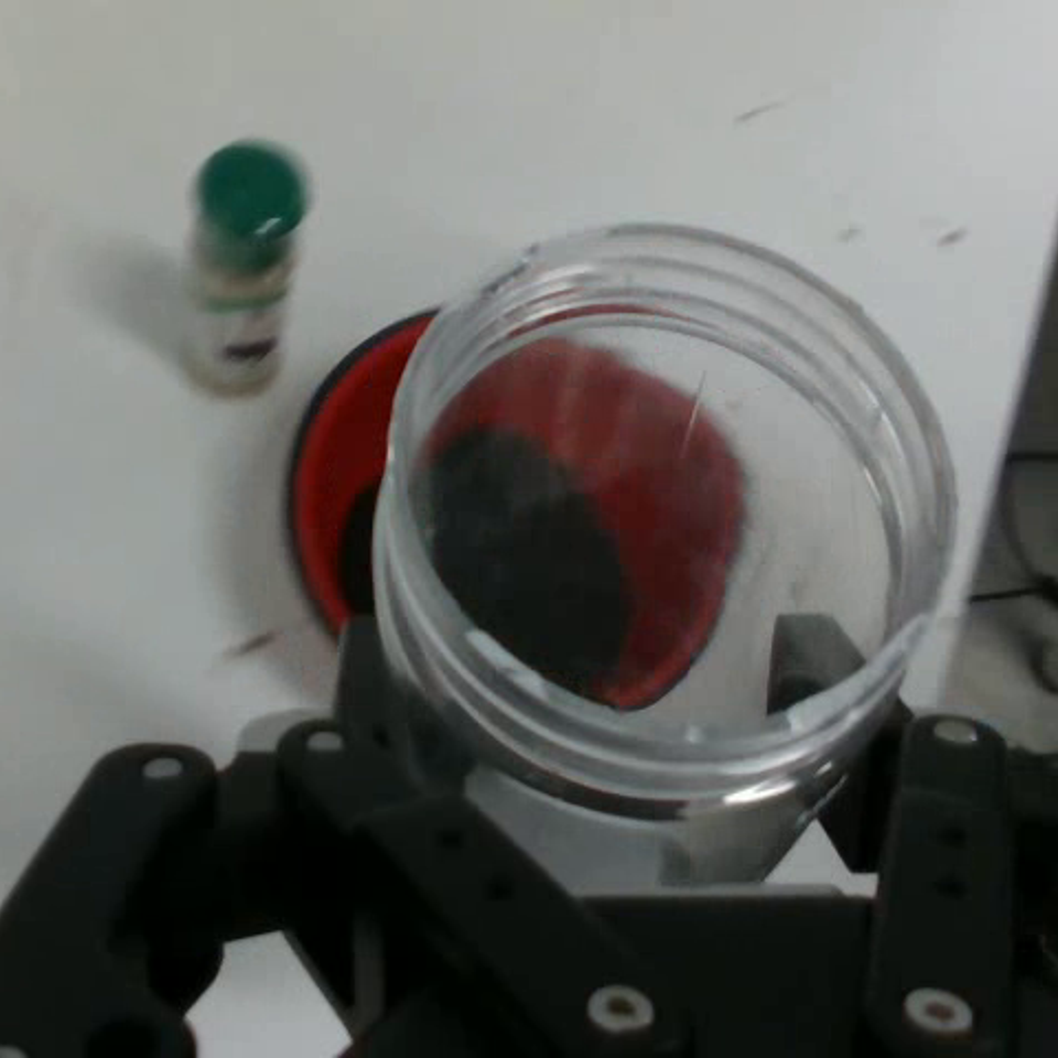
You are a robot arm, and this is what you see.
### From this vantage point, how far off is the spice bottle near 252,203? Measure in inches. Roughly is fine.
17 in.

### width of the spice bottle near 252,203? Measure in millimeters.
33 mm.

